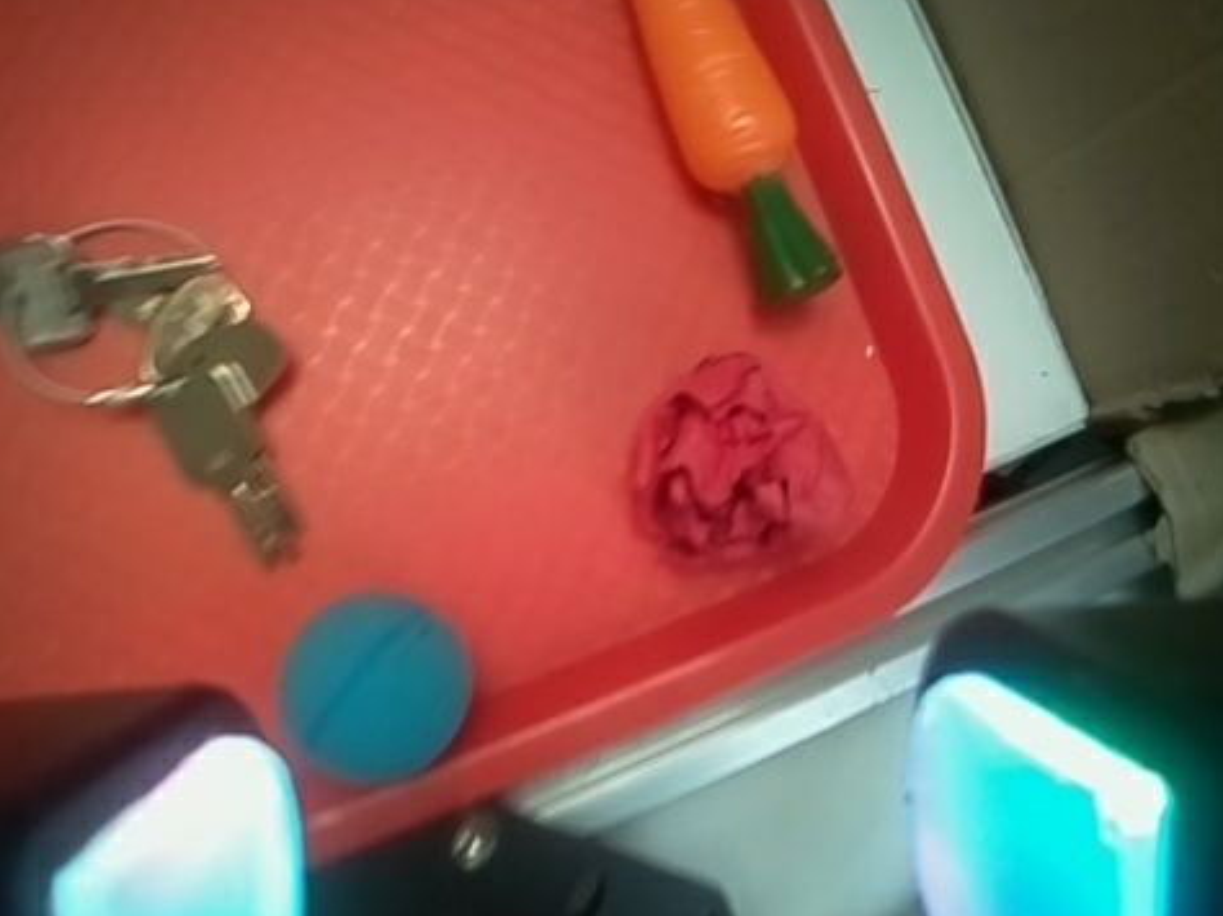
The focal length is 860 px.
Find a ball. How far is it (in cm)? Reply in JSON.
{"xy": [375, 685], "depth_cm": 17.5}
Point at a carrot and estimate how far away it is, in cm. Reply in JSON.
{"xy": [728, 112], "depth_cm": 21.0}
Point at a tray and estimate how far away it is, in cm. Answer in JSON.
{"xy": [328, 42], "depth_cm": 21.7}
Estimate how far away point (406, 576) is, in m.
0.21
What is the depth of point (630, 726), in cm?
19.7
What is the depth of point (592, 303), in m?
0.22
